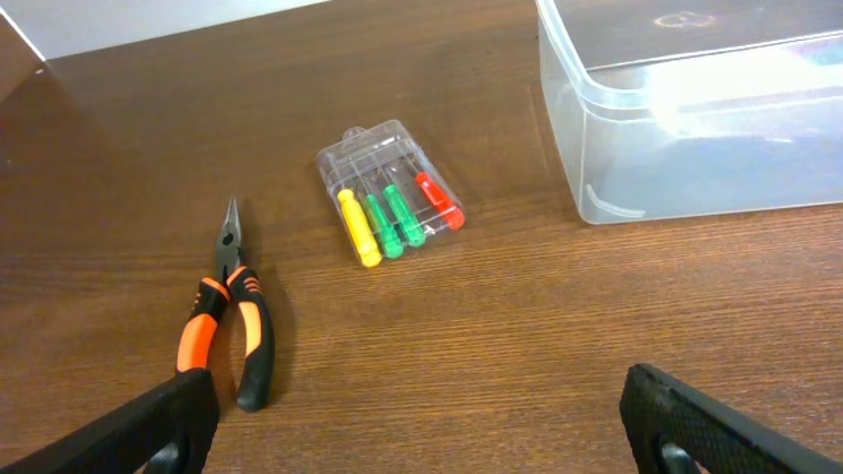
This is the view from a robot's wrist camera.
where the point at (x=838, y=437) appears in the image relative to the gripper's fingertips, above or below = Below
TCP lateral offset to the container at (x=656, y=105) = Right by 10 cm
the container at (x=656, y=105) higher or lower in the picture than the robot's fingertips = Higher
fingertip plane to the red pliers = 15 cm
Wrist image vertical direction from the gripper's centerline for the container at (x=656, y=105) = Up
